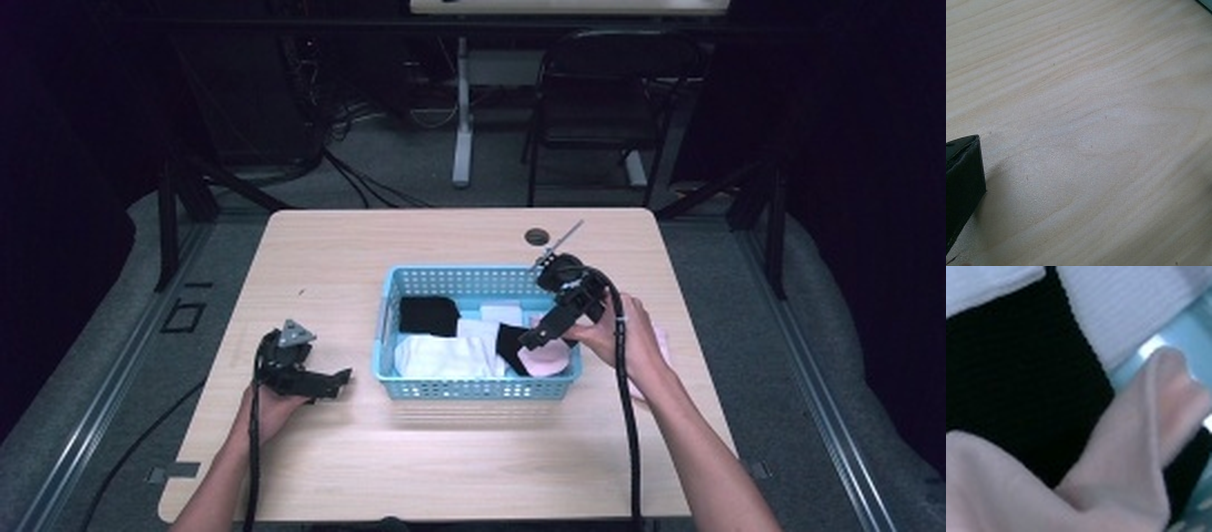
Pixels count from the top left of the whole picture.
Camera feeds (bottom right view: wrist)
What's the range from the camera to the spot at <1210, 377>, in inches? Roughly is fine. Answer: Around 9 in.
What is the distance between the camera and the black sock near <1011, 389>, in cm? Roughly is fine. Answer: Around 20 cm.
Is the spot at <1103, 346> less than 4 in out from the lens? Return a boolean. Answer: False
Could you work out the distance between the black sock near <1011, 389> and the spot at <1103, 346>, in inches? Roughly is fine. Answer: Around 2 in.
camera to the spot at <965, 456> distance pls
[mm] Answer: Around 169 mm.
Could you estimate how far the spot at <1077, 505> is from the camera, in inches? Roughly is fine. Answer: Around 7 in.
